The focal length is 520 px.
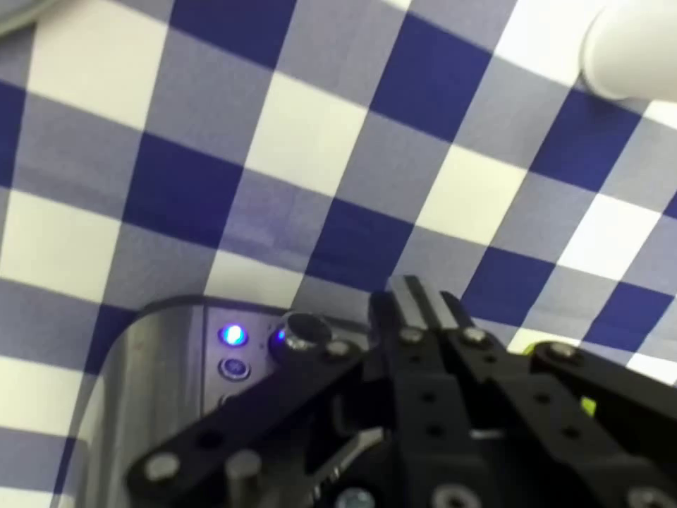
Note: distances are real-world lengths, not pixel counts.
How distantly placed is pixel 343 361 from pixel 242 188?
13.3cm

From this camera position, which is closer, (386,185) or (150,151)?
(150,151)

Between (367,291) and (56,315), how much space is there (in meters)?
0.15

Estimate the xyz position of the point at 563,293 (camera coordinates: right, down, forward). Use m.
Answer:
(0.125, 0.022, 0.294)

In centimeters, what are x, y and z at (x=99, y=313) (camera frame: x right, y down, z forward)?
(-11.3, 2.8, 24.0)

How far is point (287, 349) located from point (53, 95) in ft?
0.44

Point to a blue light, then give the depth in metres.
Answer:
[234, 335], 0.211 metres

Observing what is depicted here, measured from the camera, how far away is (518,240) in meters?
0.27

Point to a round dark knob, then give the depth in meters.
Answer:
(307, 331), 0.209 meters

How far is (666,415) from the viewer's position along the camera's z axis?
105 mm

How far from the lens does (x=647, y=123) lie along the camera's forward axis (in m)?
0.26

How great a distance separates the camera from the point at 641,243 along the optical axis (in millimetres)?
291

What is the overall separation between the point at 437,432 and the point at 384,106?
0.17 metres

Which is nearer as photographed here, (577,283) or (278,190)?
(278,190)

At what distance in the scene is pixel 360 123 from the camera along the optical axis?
0.23 meters

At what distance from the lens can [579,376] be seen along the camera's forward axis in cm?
11.7

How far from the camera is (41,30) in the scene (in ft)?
0.61

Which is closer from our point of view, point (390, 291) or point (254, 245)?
point (390, 291)

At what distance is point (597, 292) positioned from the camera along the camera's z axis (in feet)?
0.98
